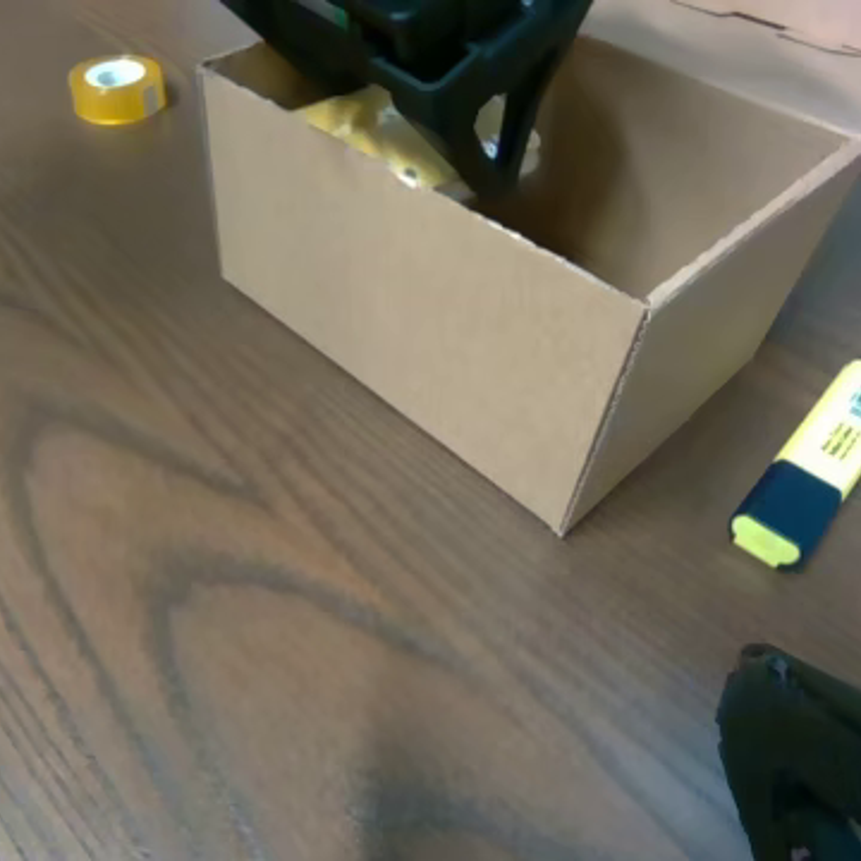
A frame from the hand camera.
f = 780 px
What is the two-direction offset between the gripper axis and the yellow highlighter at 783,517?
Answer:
To center the yellow highlighter at 783,517 on the tool axis, the gripper moves 14.5 centimetres to the right and 6.1 centimetres down.
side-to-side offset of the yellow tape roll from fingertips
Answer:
Relative to the jaws, the side-to-side position of the yellow tape roll is 13.4 centimetres to the left.
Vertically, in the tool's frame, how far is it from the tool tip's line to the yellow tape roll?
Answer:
In the end effector's frame, the yellow tape roll's up/down displacement from the approach line is 6.7 centimetres up.
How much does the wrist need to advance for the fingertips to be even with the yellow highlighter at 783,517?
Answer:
The axial distance from the jaws to the yellow highlighter at 783,517 is 14.7 centimetres.
